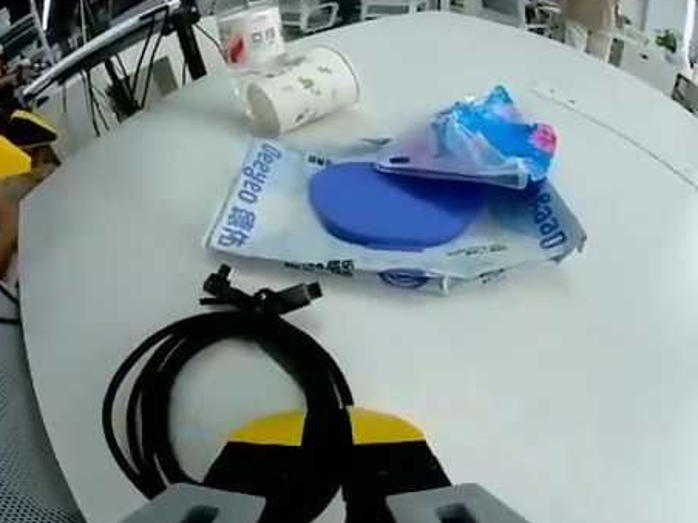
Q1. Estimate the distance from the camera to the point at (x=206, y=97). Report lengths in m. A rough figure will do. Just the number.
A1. 0.37

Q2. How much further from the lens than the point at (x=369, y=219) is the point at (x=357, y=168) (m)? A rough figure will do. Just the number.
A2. 0.03

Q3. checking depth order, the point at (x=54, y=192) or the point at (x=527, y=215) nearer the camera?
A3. point at (x=527, y=215)

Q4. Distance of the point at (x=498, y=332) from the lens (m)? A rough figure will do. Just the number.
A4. 0.14

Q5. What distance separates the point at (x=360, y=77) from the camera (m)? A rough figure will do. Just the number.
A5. 0.35

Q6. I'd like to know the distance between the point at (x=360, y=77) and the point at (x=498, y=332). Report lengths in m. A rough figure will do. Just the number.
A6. 0.34

